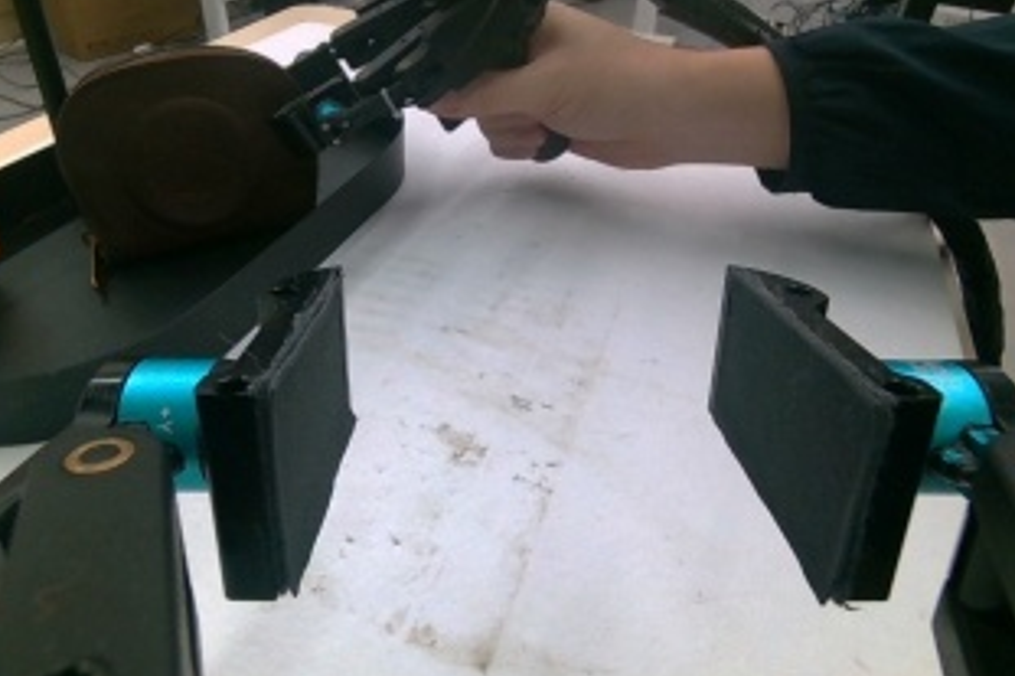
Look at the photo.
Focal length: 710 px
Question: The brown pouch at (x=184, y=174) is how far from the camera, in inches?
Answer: 12.1 inches.

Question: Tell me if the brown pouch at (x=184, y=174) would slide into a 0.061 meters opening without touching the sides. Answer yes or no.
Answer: No.

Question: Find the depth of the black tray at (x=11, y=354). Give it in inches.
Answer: 11.0 inches.

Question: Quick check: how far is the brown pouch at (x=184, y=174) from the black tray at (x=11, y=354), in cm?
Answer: 10.0 centimeters.

